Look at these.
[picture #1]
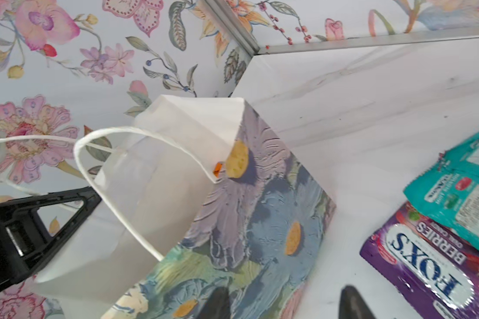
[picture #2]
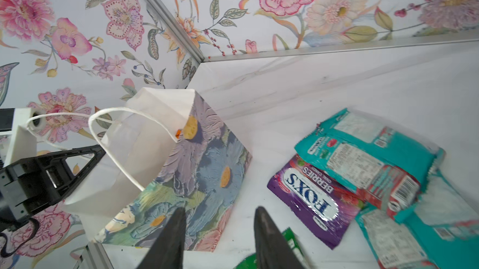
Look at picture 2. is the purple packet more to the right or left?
right
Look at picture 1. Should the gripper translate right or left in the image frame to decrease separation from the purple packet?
right
